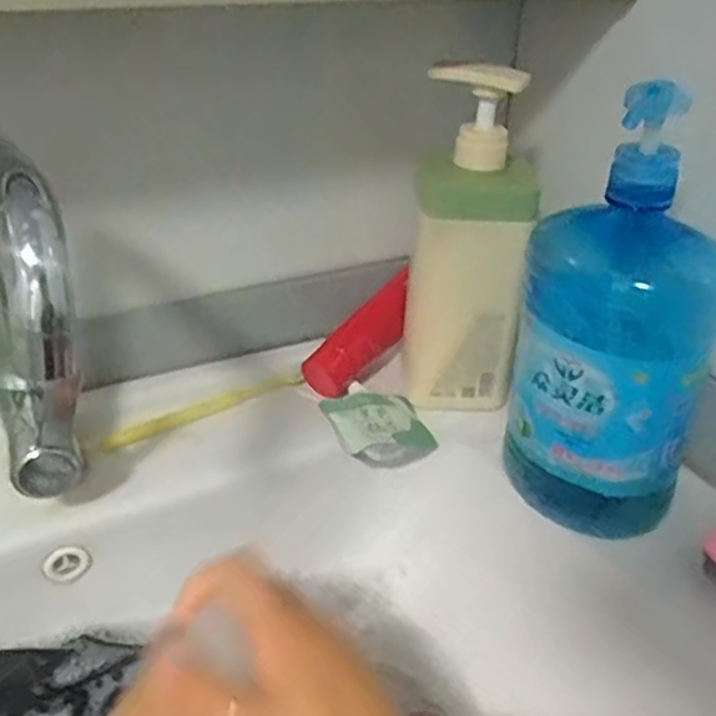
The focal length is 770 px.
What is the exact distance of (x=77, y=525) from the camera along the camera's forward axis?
483 mm

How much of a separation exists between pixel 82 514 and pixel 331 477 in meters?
0.180

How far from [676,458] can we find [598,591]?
0.096m

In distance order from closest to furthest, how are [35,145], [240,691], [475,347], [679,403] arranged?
[240,691] → [679,403] → [35,145] → [475,347]

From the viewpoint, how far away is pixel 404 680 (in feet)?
1.595

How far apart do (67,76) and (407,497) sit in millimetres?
361

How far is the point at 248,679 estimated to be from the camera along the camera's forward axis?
326 mm

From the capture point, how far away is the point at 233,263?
0.585 meters

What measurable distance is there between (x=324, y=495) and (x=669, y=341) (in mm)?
281

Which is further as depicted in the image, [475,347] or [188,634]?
[475,347]

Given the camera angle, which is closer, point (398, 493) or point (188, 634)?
point (188, 634)

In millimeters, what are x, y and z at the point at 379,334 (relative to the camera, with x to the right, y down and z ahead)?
(17, -18, 605)

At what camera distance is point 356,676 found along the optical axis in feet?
1.101

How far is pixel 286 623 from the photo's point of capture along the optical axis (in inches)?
13.28

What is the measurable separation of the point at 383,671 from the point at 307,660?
0.184m

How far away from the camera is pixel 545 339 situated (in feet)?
1.460

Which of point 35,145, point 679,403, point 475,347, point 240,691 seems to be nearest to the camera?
point 240,691

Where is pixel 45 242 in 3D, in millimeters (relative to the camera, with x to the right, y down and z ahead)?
(-116, -43, 285)

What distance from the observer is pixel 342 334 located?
23.65 inches

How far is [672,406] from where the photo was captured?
418mm

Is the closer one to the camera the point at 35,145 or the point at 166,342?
the point at 35,145

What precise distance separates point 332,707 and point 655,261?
10.74 inches

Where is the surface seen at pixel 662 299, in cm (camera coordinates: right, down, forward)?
(16.1, -3.1, 40.4)
